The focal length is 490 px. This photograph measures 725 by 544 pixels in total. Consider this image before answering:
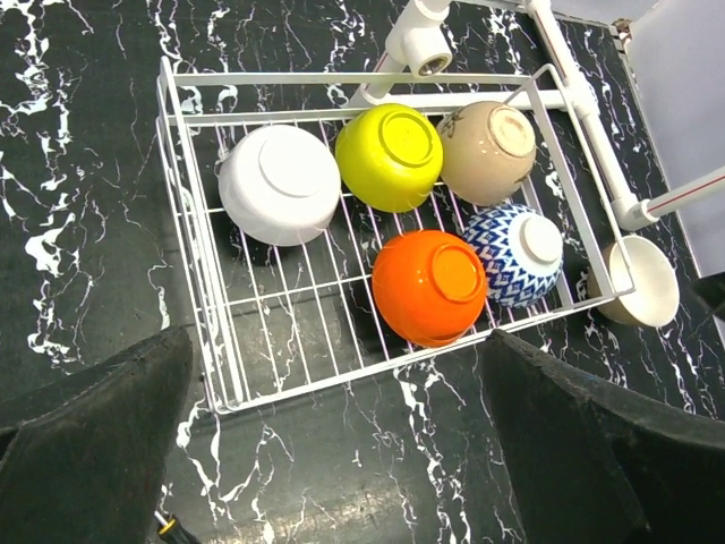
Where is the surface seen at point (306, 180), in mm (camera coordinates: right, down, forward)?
(-47, -76, 409)

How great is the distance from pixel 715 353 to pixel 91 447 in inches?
33.16

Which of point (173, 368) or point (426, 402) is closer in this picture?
point (173, 368)

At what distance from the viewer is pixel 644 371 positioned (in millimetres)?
645

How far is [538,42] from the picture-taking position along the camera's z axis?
0.757 metres

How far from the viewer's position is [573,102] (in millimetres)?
710

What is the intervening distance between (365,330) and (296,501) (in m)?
0.172

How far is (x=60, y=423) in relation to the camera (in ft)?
0.256

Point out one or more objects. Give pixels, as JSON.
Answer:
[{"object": "rack", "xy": [201, 283]}]

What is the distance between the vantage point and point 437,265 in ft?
1.435

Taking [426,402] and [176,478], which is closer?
[176,478]

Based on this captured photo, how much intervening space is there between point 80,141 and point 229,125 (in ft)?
0.446

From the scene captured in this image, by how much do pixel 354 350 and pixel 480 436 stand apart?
6.58 inches

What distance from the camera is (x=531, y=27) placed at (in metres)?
0.761

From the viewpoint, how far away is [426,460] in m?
0.487

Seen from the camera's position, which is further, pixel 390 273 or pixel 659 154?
pixel 659 154

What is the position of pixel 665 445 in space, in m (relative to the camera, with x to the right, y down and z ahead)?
(0.041, 0.023, 0.067)

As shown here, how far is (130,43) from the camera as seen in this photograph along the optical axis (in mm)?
486
